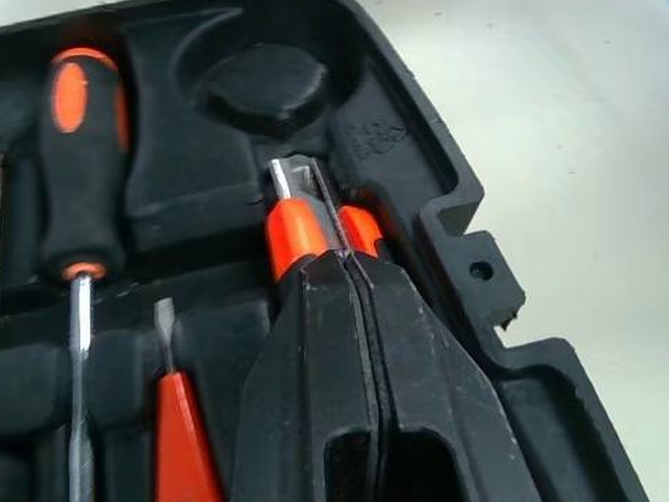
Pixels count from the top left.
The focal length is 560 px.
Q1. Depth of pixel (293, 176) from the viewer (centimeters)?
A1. 13.9 centimeters

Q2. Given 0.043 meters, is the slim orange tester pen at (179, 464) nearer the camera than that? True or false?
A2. False

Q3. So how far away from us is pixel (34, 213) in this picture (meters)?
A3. 0.143 meters

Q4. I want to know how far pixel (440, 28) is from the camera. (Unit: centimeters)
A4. 20.6 centimeters

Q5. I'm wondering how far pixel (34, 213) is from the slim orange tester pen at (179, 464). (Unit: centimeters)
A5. 8.2 centimeters

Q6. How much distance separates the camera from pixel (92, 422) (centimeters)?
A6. 10.7 centimeters

